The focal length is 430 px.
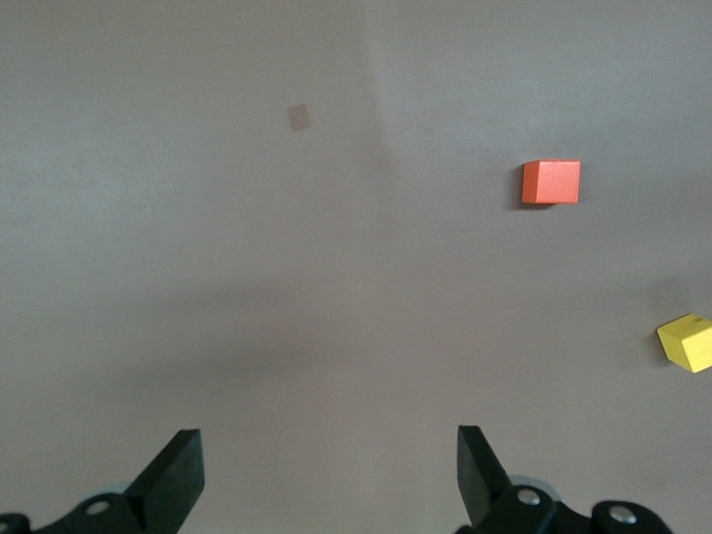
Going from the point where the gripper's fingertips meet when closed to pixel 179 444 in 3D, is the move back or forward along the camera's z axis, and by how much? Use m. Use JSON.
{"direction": "back", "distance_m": 0.029}

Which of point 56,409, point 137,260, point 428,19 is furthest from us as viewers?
point 56,409

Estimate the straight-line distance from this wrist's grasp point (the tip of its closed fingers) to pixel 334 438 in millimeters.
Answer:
472

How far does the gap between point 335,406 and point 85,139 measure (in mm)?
472

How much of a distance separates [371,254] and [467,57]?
26.4cm

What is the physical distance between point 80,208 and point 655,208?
0.734 m

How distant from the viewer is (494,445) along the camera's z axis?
603 mm

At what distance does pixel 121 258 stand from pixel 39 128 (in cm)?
18.5

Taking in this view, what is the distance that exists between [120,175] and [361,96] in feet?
1.041

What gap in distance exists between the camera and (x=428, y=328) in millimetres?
574

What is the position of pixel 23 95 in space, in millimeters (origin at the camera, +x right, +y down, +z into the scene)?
(-411, -217, 524)

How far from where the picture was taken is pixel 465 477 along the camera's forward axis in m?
0.141

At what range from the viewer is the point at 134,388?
23.32 inches

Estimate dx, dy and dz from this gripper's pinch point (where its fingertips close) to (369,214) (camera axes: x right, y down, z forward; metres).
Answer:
(0.023, -0.135, 0.383)

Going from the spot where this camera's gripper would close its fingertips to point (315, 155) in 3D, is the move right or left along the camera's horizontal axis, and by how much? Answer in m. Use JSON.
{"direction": "left", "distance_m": 0.044}

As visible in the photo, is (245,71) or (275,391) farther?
(275,391)

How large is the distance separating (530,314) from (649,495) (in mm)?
331

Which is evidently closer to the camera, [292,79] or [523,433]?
[292,79]

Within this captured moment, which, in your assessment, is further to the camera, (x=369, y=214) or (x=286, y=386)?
(x=286, y=386)

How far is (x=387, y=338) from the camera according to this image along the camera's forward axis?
576 millimetres

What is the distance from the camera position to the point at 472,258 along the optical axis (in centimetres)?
55.6

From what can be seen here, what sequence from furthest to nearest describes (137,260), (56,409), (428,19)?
1. (56,409)
2. (137,260)
3. (428,19)

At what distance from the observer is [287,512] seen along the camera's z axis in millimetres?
625

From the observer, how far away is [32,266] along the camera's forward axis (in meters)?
0.562

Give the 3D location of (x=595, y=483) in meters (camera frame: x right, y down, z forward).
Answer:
(0.339, 0.304, 0.613)

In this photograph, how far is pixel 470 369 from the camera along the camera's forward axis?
1.914ft

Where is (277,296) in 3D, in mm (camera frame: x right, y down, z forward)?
(-108, 32, 567)
